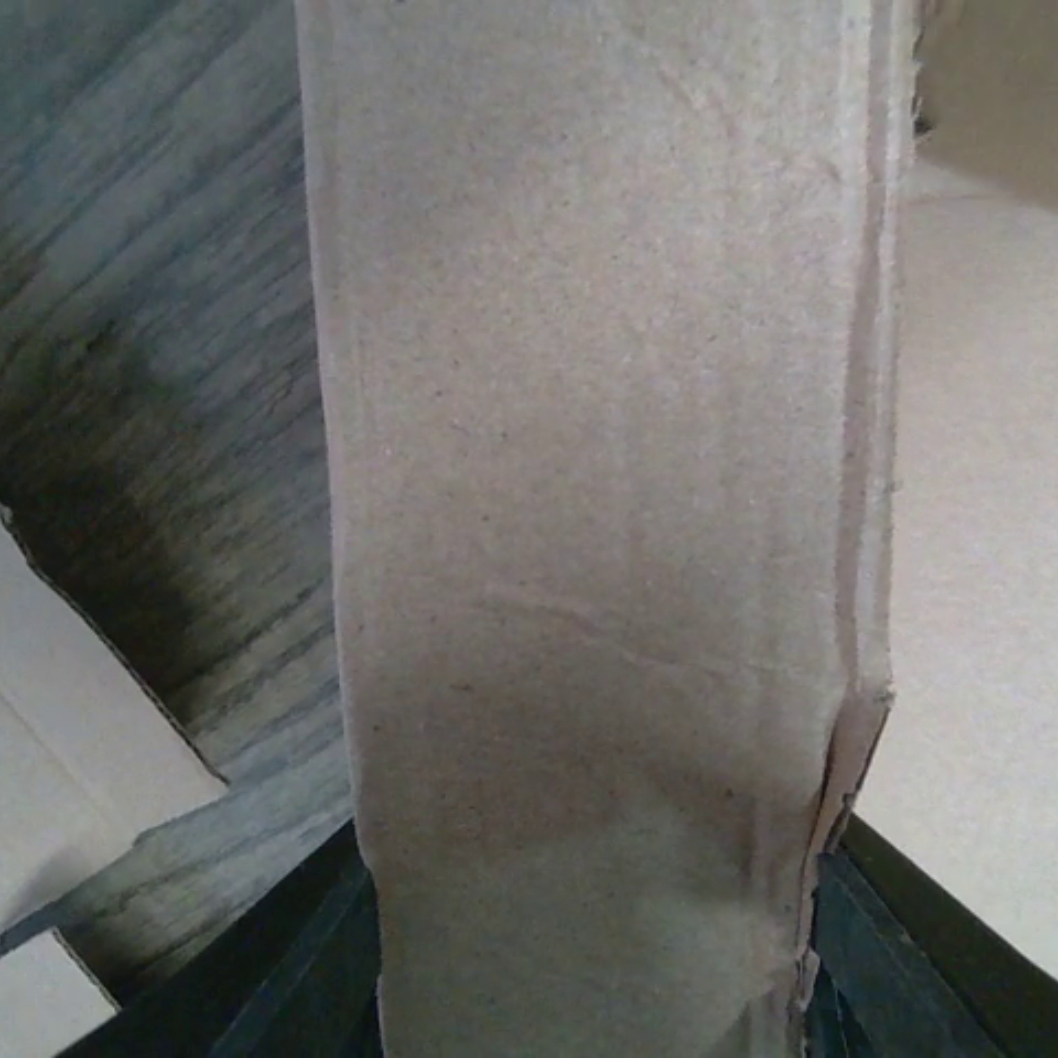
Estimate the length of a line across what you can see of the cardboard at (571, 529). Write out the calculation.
Physical size: about 4.5 cm
Edge pixels: (336, 529), (887, 529)
Size in pixels = 887 - 336 = 551 px
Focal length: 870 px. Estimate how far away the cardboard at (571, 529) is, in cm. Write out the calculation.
Distance = focal length * physical size / size in pixels = 870 * 4.5 / 551 = 7.1 cm
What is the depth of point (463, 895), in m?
0.077
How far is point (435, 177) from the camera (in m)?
0.064
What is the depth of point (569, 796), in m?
0.075
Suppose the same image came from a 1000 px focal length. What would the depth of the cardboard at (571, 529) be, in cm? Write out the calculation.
Distance = focal length * physical size / size in pixels = 1000 * 4.5 / 551 = 8.2 cm
